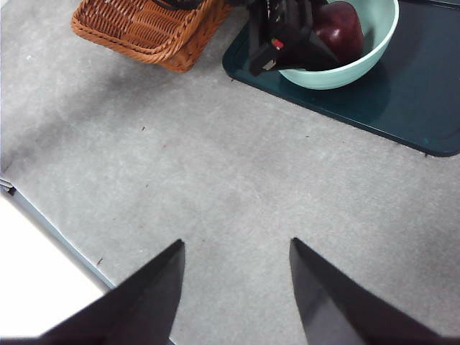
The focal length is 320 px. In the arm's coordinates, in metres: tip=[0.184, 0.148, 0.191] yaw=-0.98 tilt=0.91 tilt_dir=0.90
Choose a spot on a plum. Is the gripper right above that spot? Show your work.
Plum: at (342, 29)
Where the gripper would land: (310, 298)
Error right in the image ≈ 0.059 m
Error up in the image ≈ 0.208 m
Image right, in the arm's axes = (cos(yaw), sin(yaw)) = (cos(-0.98), sin(-0.98)) = (0.557, -0.830)
Image up, in the arm's axes = (-sin(yaw), cos(yaw)) = (0.830, 0.557)
Move = error right · image right + error up · image up = 0.059 · (0.557, -0.830) + 0.208 · (0.830, 0.557) = (0.206, 0.067) m
Target = tip + move = (0.184, 0.148) + (0.206, 0.067) = (0.390, 0.215) m
Distance to move = √(0.206² + 0.067²) = 0.217 m
Lined up (within 0.02 m)? 0.217 ≥ 0.02, so no
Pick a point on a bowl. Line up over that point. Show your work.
Bowl: at (360, 65)
Where the gripper would land: (310, 298)
Error right in the image ≈ 0.067 m
Error up in the image ≈ 0.172 m
Image right, in the arm's axes = (cos(yaw), sin(yaw)) = (cos(-0.98), sin(-0.98)) = (0.557, -0.830)
Image up, in the arm's axes = (-sin(yaw), cos(yaw)) = (0.830, 0.557)
Move = error right · image right + error up · image up = 0.067 · (0.557, -0.830) + 0.172 · (0.830, 0.557) = (0.180, 0.040) m
Target = tip + move = (0.184, 0.148) + (0.180, 0.040) = (0.364, 0.188) m
Distance to move = √(0.180² + 0.040²) = 0.184 m
Lined up already (within 0.02 m)? 0.184 ≥ 0.02, so no
